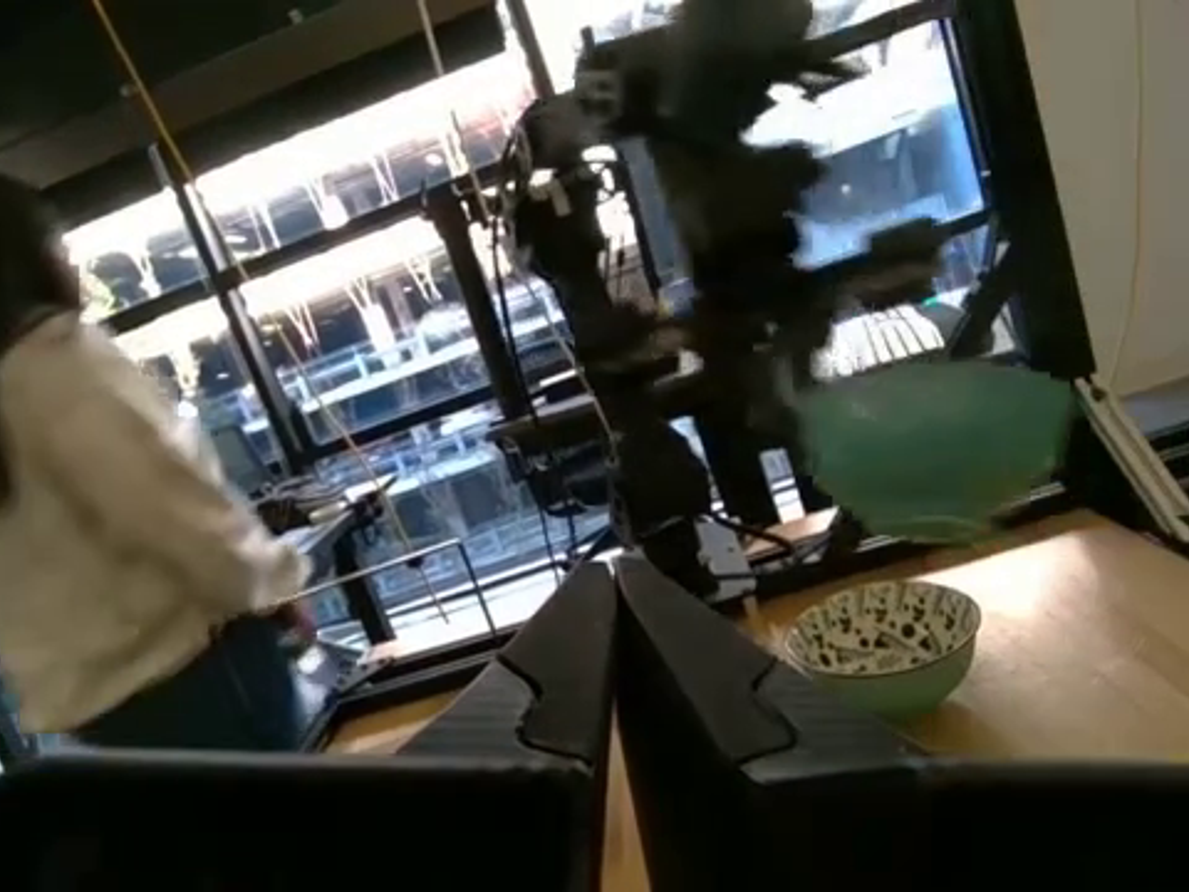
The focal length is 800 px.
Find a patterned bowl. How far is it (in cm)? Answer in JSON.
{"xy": [878, 642], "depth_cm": 57.1}
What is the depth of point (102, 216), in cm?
317.3
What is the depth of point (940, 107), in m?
2.977
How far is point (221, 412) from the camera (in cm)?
332.2
